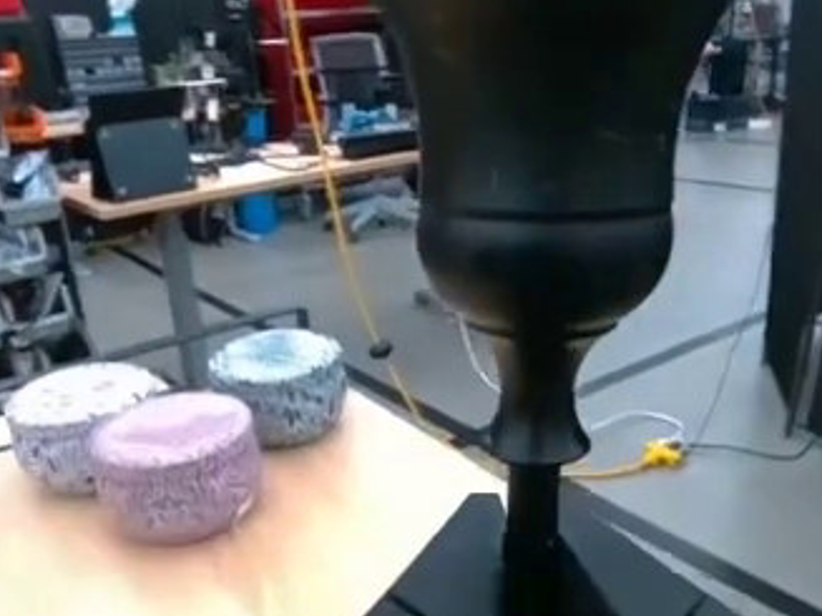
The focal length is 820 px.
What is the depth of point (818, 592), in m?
1.752
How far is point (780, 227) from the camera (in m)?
2.419
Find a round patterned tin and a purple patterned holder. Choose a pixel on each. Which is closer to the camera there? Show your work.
Round patterned tin: pixel (74, 396), depth: about 34.5 cm
Purple patterned holder: pixel (174, 453), depth: about 29.5 cm
Compare the depths: 29.5 < 34.5
Answer: purple patterned holder
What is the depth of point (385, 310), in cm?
365.7
